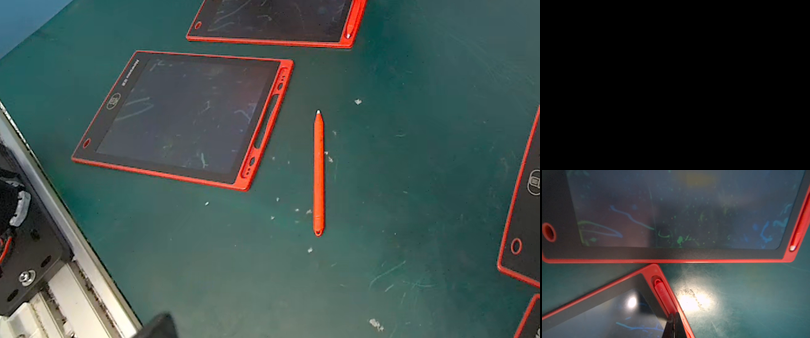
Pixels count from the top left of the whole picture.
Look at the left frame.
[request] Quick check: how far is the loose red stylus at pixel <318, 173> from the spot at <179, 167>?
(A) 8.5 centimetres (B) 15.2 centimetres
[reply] B
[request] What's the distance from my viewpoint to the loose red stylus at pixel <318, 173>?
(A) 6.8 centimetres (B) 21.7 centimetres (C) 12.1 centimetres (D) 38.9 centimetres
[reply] D
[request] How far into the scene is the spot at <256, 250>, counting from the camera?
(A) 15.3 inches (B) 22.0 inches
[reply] A
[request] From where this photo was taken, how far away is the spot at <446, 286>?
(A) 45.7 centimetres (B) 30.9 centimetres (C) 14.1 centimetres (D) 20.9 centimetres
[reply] B
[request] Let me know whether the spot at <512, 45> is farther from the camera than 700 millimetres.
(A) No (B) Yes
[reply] A
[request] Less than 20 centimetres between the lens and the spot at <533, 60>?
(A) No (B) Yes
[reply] A
